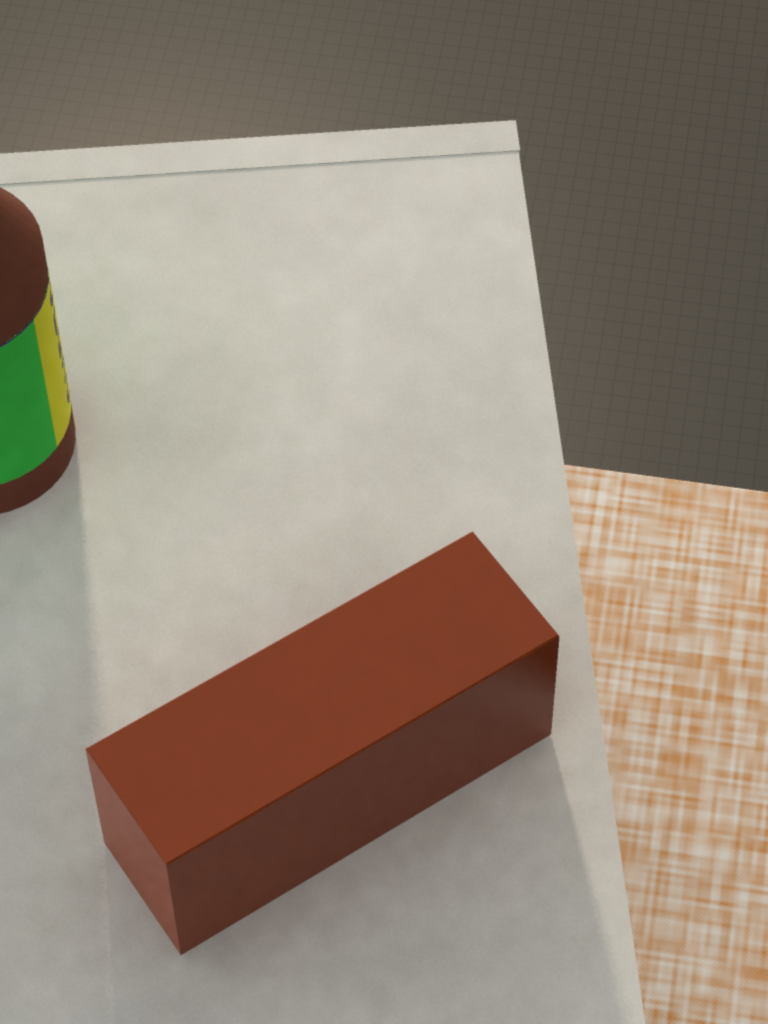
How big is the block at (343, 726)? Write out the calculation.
Physical size ~ 13.4 cm
Opposite edges: (117, 861), (537, 611)
Size in the image = sqrt((537 - 117)**2 + (861 - 611)**2) = 489 px
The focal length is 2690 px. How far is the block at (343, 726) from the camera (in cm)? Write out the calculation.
Distance = focal length * physical size / size in the image = 2690 * 13.4 / 489 = 73.7 cm
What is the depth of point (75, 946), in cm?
73.3
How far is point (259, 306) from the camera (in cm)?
86.0
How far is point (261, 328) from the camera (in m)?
0.854
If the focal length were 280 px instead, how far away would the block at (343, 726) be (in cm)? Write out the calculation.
Distance = focal length * physical size / size in the image = 280 * 13.4 / 489 = 7.7 cm
